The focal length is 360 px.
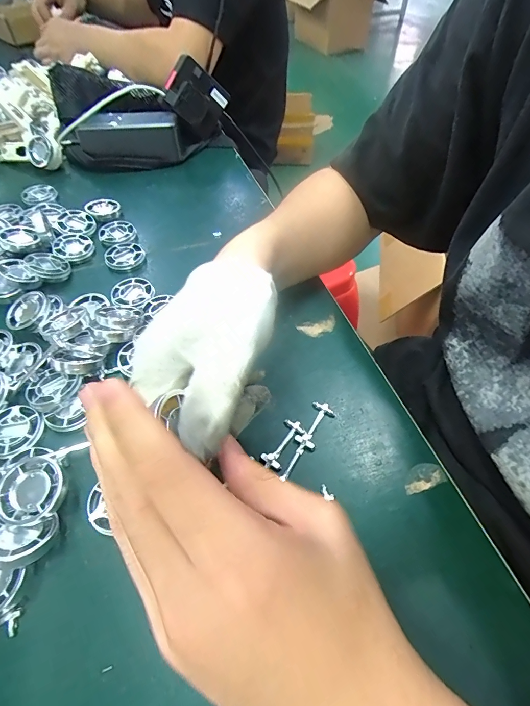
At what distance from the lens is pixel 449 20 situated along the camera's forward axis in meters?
0.243

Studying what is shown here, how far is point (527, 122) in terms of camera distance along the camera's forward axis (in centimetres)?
21.2

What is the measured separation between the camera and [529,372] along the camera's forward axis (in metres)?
0.277

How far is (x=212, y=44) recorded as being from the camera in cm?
63.6

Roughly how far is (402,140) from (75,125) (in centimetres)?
41.8

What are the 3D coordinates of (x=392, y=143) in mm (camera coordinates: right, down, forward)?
(107, -176, 303)

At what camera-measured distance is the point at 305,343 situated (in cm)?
31.5

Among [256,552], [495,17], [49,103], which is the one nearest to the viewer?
[256,552]

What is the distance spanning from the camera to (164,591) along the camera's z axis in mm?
111

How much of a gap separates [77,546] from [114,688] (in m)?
0.074

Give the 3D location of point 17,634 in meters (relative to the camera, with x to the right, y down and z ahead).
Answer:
(-0.132, 0.150, 0.192)

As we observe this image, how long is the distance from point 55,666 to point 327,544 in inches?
6.57

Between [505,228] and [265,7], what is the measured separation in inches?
30.85

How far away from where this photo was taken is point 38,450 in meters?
0.246

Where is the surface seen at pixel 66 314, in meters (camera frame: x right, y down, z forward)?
(-0.165, -0.032, 0.301)

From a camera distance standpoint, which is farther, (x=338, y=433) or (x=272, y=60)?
(x=272, y=60)

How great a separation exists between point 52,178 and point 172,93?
7.90 inches

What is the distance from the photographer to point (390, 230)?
0.368 meters

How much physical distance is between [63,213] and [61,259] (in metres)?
0.081

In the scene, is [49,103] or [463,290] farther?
[49,103]

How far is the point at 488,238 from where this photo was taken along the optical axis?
0.241m

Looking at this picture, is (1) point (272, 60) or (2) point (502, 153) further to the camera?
(1) point (272, 60)

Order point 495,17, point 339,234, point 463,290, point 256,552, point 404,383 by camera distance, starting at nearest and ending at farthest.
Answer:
point 256,552 < point 495,17 < point 463,290 < point 339,234 < point 404,383
